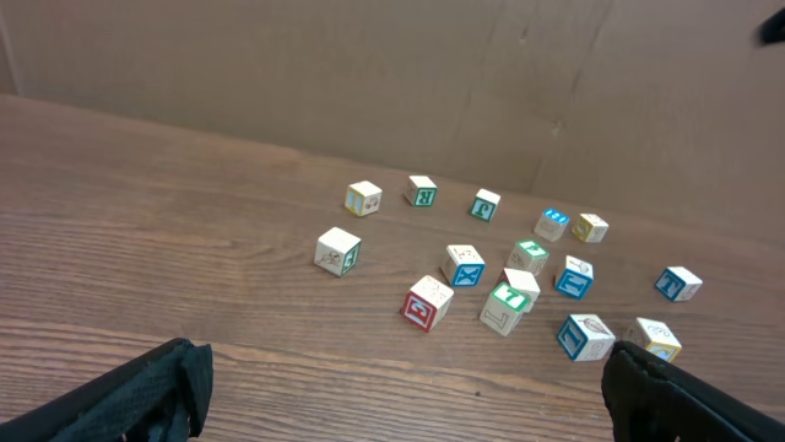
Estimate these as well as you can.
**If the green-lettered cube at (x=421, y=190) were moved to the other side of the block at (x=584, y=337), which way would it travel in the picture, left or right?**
right

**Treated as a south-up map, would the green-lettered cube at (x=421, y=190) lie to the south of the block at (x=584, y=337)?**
yes

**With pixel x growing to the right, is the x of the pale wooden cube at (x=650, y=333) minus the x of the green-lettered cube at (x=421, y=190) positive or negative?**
positive

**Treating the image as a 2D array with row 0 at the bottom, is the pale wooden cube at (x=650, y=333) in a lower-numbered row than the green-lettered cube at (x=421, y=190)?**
yes

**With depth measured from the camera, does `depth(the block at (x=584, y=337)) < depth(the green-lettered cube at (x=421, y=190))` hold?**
yes

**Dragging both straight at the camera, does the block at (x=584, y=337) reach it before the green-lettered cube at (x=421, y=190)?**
yes

